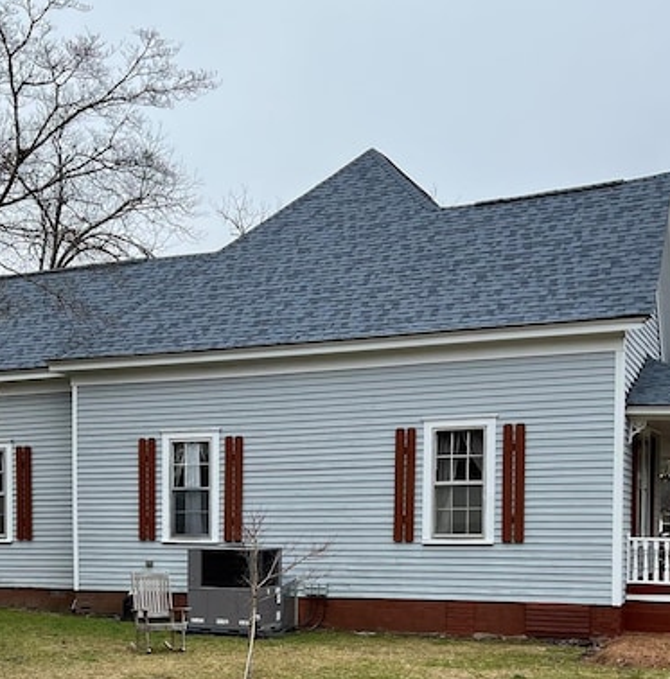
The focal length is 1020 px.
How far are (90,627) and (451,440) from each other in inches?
232

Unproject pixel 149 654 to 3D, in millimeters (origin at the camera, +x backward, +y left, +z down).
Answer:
(-12010, 2211, 3773)

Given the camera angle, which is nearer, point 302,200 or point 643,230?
point 643,230

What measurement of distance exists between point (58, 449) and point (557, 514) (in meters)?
8.41

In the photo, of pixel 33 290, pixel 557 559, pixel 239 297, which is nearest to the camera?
pixel 557 559

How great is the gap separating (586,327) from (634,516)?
4357mm

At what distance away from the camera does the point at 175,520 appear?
51.3ft

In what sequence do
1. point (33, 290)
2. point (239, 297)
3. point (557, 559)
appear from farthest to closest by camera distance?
point (33, 290)
point (239, 297)
point (557, 559)

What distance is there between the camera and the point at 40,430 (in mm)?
17246

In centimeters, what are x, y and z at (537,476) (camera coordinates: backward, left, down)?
(-1351, -264, 180)

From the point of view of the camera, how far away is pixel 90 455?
16.3 m

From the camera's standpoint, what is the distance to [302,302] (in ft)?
51.1

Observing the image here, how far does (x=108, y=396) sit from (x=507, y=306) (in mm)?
6520

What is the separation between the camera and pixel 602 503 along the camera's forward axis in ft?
43.1

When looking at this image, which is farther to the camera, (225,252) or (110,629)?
(225,252)

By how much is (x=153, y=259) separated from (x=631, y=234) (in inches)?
302

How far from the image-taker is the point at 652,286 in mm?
13359

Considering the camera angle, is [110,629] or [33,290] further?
[33,290]

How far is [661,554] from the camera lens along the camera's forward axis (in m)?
16.2

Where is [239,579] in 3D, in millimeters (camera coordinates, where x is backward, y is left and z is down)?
(-14601, 1373, 3461)

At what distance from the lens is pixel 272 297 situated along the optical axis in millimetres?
16034

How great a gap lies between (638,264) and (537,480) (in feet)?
10.3

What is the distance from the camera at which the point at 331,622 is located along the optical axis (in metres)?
14.5
